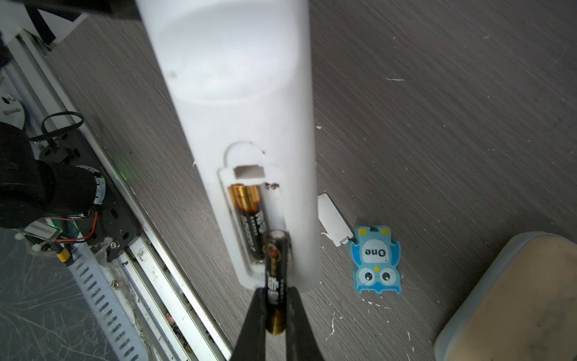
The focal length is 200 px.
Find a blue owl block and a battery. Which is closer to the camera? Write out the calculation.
Blue owl block: pixel (375, 252), depth ≈ 23.1 cm
Battery: pixel (245, 193), depth ≈ 8.2 cm
Depths: 8.2 < 23.1
Answer: battery
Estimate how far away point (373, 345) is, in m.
0.236
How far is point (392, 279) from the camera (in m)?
0.226
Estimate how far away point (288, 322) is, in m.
0.073
